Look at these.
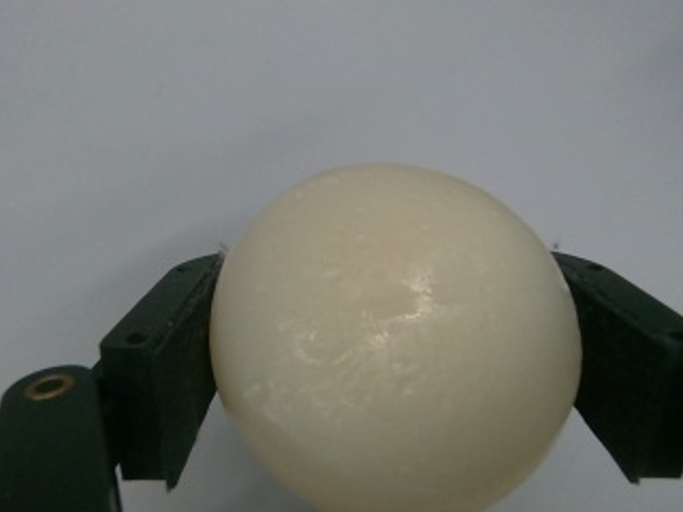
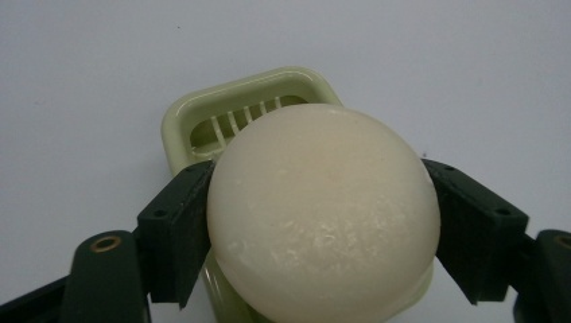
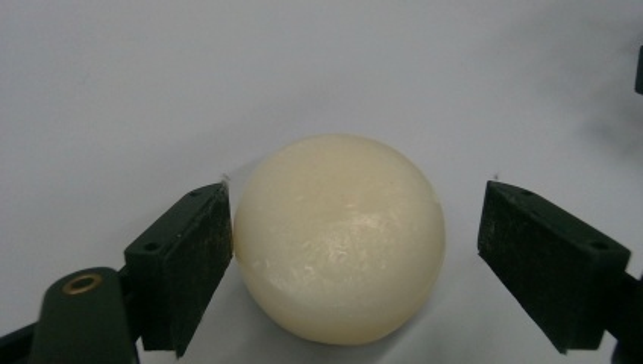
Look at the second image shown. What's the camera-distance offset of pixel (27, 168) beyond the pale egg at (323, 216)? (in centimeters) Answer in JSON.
{"result_cm": 8.3}
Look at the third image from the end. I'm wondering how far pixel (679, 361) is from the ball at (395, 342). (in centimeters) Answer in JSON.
{"result_cm": 4.0}
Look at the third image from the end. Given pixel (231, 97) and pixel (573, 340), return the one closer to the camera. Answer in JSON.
{"result": "pixel (573, 340)"}
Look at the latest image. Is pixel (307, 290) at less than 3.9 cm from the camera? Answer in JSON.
{"result": false}
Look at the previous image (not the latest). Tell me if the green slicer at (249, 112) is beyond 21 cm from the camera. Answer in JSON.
{"result": false}
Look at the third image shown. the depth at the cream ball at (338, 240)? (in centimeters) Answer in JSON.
{"result_cm": 9.3}
